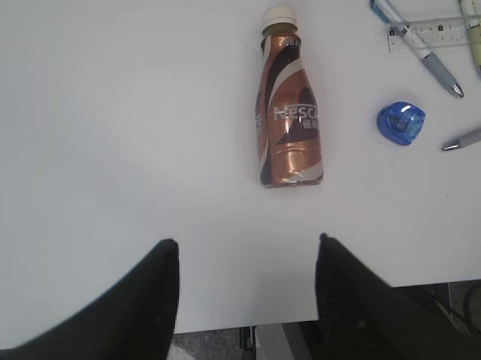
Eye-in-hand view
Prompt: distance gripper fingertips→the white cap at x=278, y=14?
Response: 27.4 centimetres.

